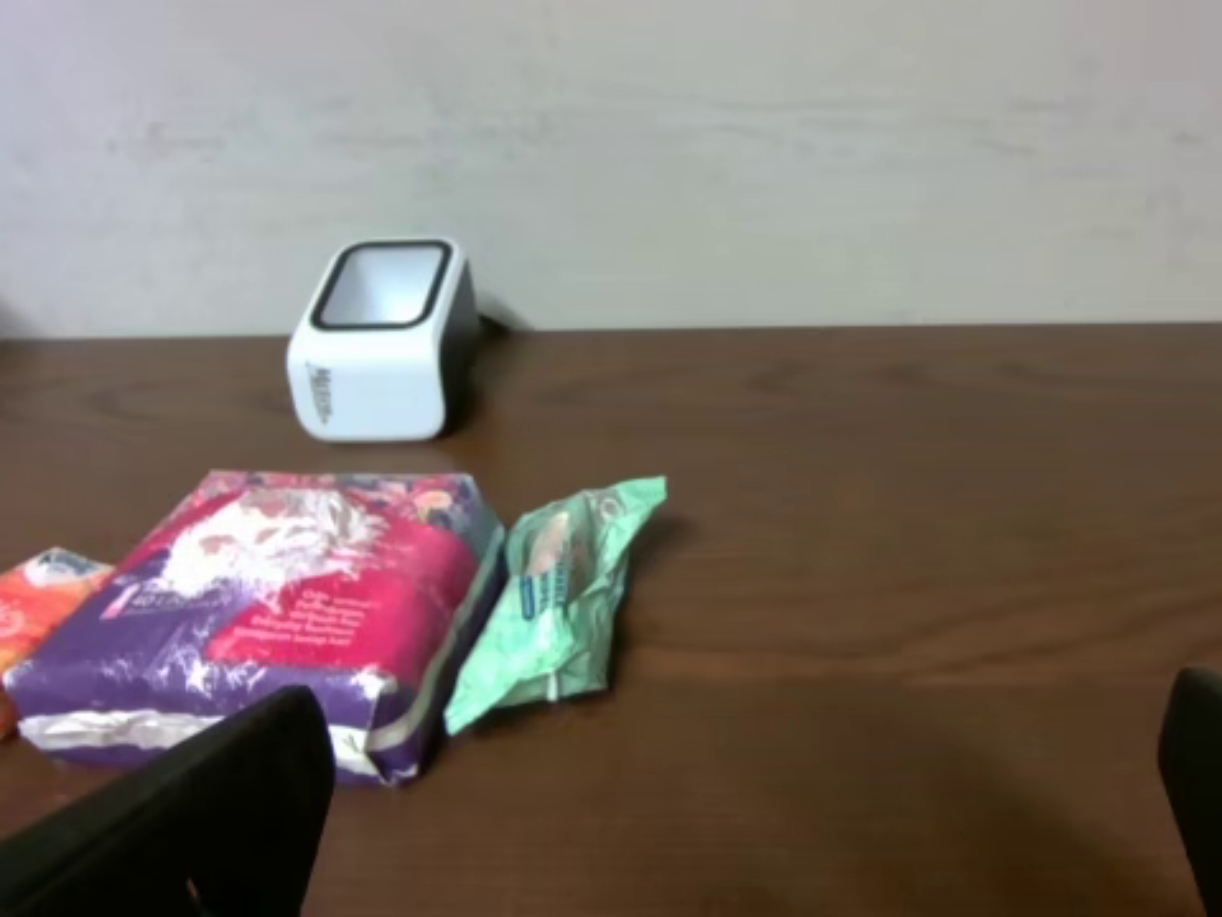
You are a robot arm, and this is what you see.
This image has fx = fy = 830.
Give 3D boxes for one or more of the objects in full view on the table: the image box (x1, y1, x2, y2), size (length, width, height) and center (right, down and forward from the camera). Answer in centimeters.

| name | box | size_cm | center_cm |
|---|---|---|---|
| light green packet | [446, 476, 667, 734] | [11.0, 4.9, 4.7] | [-1.6, 5.9, 32.7] |

